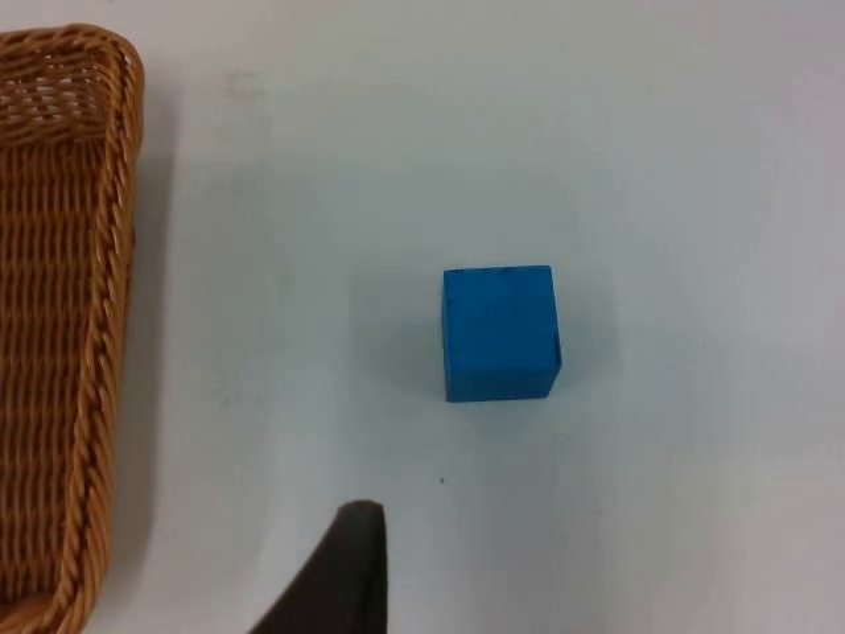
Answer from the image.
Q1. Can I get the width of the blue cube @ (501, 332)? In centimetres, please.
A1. roughly 5.1 cm

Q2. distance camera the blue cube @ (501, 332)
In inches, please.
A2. It's 13.8 in away.

